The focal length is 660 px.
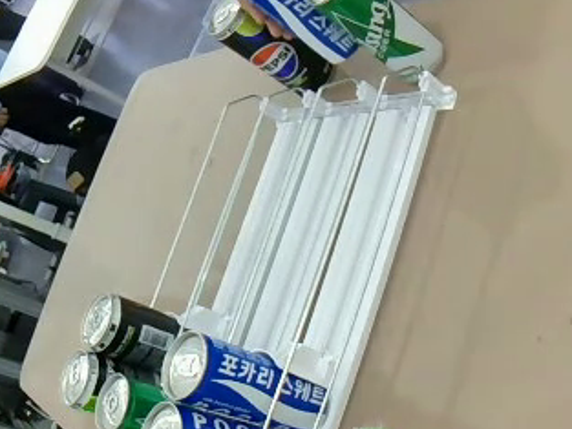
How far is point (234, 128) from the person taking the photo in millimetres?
828

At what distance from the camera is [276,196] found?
69.4cm

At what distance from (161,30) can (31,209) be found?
124.1 centimetres

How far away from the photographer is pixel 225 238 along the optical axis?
744mm

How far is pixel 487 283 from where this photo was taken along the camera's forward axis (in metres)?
0.476

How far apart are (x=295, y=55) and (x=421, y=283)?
284 mm

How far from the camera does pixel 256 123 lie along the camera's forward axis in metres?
0.791

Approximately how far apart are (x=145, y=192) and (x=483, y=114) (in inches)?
21.55

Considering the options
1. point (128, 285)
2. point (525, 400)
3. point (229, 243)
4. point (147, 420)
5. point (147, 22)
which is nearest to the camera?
point (525, 400)

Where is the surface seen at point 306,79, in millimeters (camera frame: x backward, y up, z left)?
(-703, 144, -23)

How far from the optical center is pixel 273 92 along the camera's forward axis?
0.799 m

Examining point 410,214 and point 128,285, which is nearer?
point 410,214

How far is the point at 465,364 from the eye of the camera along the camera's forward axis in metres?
0.462

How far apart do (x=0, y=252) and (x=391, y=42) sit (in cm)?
372.3

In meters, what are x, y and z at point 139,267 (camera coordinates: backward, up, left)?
(-0.865, -0.069, 0.193)

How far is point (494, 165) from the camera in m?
0.514

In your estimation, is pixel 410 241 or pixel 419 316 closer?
pixel 419 316

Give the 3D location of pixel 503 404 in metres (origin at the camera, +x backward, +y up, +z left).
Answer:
(-0.426, -0.126, -0.151)

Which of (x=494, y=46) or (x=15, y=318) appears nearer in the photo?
(x=494, y=46)

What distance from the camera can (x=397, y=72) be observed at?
0.599 m

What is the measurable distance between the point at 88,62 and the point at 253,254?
4.081m

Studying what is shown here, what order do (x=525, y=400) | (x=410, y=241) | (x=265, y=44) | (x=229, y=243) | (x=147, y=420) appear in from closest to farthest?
(x=525, y=400)
(x=147, y=420)
(x=410, y=241)
(x=265, y=44)
(x=229, y=243)

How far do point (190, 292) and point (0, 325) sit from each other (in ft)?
7.758
